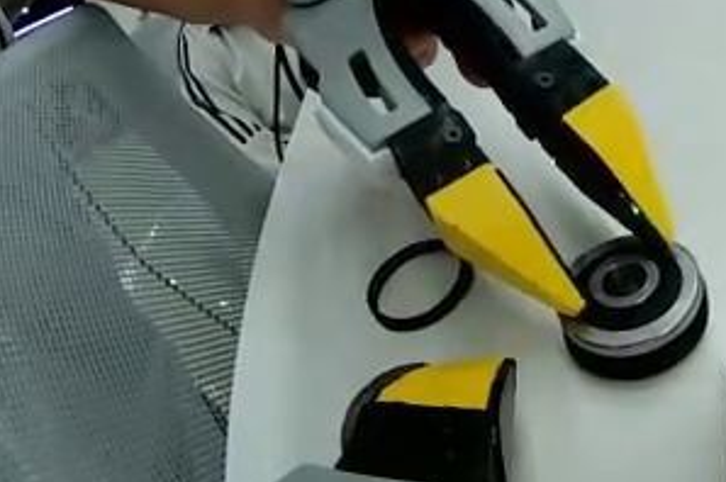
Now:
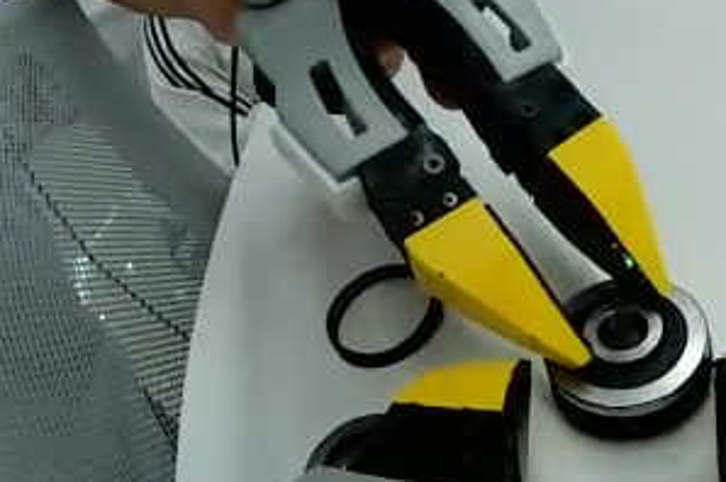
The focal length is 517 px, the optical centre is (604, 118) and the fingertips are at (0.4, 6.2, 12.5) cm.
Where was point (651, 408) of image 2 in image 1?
[649, 346]
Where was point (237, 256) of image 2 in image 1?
[287, 236]
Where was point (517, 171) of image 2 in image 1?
[539, 136]
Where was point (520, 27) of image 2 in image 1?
[537, 10]
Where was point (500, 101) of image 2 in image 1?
[521, 75]
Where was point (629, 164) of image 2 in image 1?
[635, 124]
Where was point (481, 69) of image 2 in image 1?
[503, 49]
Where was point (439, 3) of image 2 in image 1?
out of view
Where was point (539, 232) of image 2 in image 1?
[558, 189]
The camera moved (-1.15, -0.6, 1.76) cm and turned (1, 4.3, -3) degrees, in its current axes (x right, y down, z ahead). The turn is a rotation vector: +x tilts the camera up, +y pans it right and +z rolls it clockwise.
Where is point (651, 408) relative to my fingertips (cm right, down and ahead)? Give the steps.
Match in image 1: (649, 346)
Lens distortion: noticeable, but triangulation still works here
With the camera's turn undone = (649, 346) rotated by (-1, -4.3, 3) degrees = (598, 357)
Disparity in x = 598 - 651 = -53 px
Pixels from centre = 598 - 604 = -6 px
Depth = (focal length * move right - pixels from centre * move ahead) / disparity = (517 * (-1.15) - (-6) * 1.76) / (-53) = (-594.55 - (-10.56)) / (-53) = -583.99 / (-53) = 11.0 cm
Right of the camera ≈ 1.1 cm
Down from the camera ≈ 7.0 cm
Offset = (right, down, depth) - fingertips = (1.1, 7.0, 11.0) - (0.4, 6.2, 12.5) = (0.7, 0.8, -1.5) cm
Between the fingers? yes
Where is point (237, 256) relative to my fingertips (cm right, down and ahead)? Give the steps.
Match in image 1: (287, 236)
Lens distortion: too large to triangulate
Depth ≈ 19.7 cm
Right of the camera ≈ -17.7 cm
Down from the camera ≈ 6.7 cm
Offset = (right, down, depth) - fingertips = (-17.7, 6.7, 19.7) - (0.4, 6.2, 12.5) = (-18.1, 0.5, 7.2) cm
Between the fingers? no
